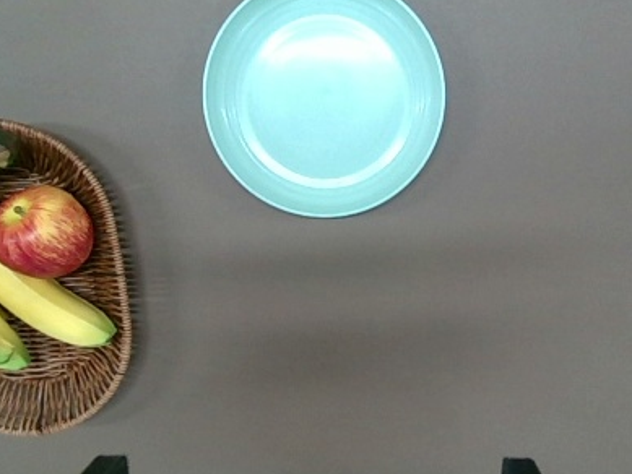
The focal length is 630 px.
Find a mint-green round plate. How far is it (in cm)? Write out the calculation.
Pixel: (325, 91)
Endpoints: (203, 94), (444, 94)
Apparent size = 444 - 203 = 241 px
Actual size: about 19.6 cm
Distance = focal length * actual size / apparent size = 630 * 19.6 / 241 = 51.2 cm
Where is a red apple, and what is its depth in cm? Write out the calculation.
Pixel: (39, 229)
Endpoints: (39, 185), (39, 276)
Apparent size = 276 - 185 = 91 px
Actual size: about 7.2 cm
Distance = focal length * actual size / apparent size = 630 * 7.2 / 91 = 49.8 cm
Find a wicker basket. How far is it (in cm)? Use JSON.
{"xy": [69, 380], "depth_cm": 57.3}
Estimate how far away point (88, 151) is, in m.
0.54
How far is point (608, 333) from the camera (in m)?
0.57
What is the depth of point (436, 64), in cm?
50.9
